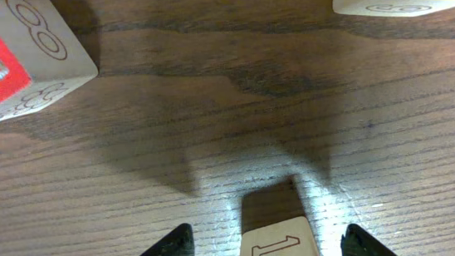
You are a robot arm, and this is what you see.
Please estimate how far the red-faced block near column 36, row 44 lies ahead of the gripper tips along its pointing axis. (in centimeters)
0.6
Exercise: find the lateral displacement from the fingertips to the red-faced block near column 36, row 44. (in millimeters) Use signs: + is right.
-61
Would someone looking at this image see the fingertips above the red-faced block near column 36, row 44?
no
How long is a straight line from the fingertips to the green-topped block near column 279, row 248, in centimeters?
0.8
